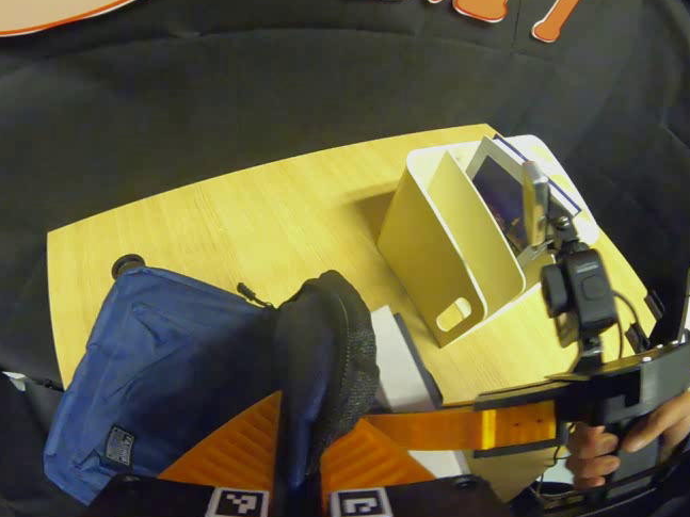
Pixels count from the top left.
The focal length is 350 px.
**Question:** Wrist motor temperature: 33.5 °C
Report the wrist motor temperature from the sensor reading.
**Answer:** The wrist motor temperature is 33.5 °C.

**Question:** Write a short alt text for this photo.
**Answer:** Gripper over a bag beside a file holder

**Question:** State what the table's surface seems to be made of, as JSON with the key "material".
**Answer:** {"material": "wood or wood-effect laminate"}

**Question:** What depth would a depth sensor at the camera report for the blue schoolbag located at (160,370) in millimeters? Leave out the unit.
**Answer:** 290

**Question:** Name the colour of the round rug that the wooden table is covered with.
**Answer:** There is no rug on the table; its pale wood-grain surface is bare apart from the objects resting on it.

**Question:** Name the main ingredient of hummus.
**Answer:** Chickpeas

